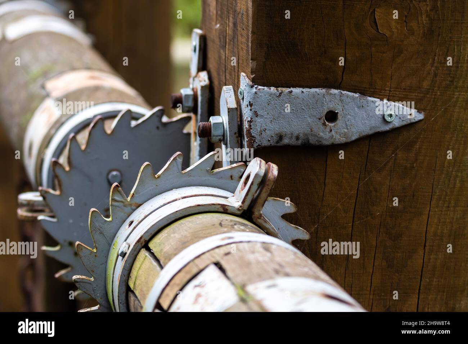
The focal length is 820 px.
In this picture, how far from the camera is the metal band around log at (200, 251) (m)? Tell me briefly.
That's 0.634 m.
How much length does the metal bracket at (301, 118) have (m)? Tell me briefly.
Around 0.212 m long.
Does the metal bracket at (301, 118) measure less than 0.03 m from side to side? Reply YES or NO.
NO
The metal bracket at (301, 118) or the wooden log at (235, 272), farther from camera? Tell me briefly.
The metal bracket is farther.
